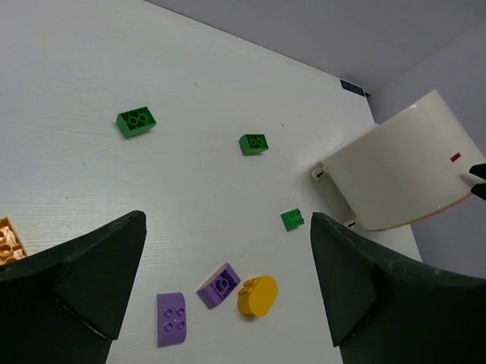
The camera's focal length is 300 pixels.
**Question:** To list the green brick at (x=135, y=121) after the purple lego at (x=222, y=283) when naming things across the image from one edge to the other, which edge, right or left, do you begin at?
**Answer:** Right.

**Question:** Should I advise someone starting from the green brick at (x=135, y=121) to search to the right in the image for the purple lego at (x=222, y=283)?
**Answer:** Yes.

**Question:** If the photo is trimmed a little at a time from the top, which of the purple lego at (x=222, y=283) or the green brick at (x=135, y=121) gets cut off first?
**Answer:** The green brick.

